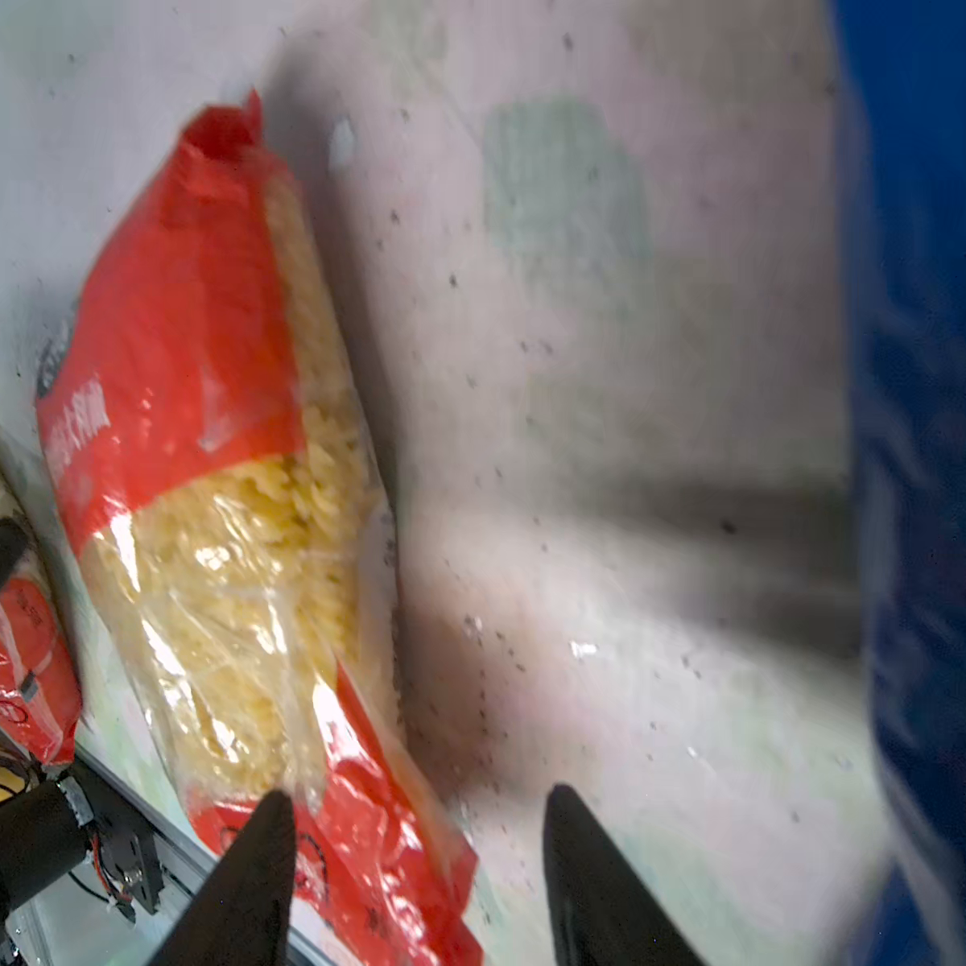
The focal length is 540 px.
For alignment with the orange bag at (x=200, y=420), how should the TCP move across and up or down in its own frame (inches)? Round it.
Left: 2 inches; up: 2 inches.

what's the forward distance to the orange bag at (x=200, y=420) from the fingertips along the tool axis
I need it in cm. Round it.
Approx. 6 centimeters.

